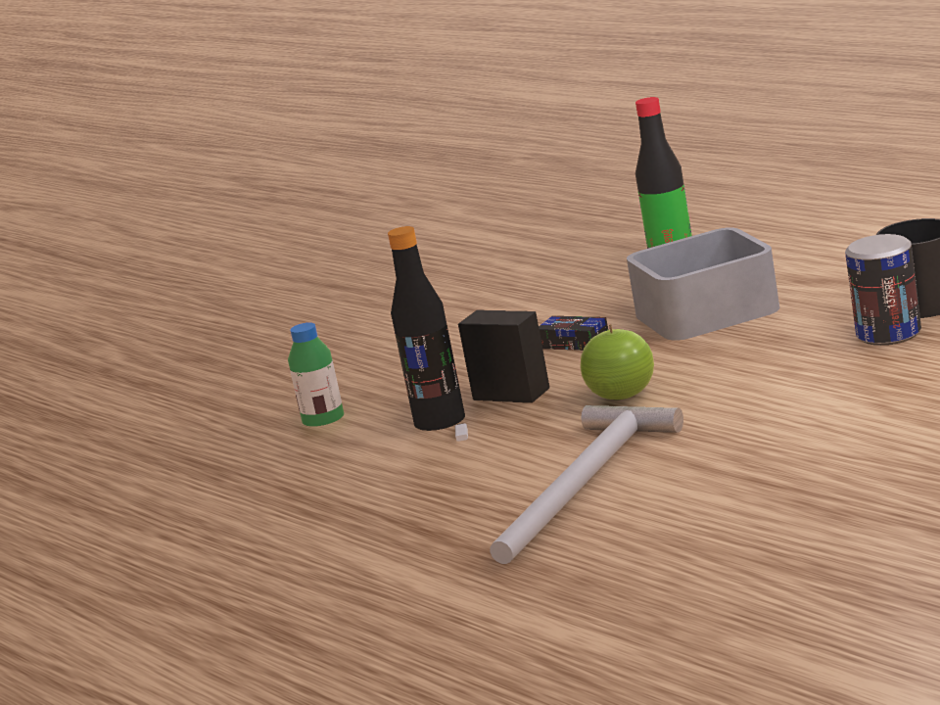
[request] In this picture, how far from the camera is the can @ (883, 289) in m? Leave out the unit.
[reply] 2.4
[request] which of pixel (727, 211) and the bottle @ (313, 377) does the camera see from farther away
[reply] pixel (727, 211)
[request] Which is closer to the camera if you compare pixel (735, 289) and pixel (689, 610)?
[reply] pixel (689, 610)
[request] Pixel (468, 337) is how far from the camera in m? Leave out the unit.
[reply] 2.5
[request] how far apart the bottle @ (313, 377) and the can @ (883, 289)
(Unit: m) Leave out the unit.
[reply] 0.7
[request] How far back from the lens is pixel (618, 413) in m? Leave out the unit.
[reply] 2.3
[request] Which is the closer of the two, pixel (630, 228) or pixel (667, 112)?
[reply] pixel (630, 228)
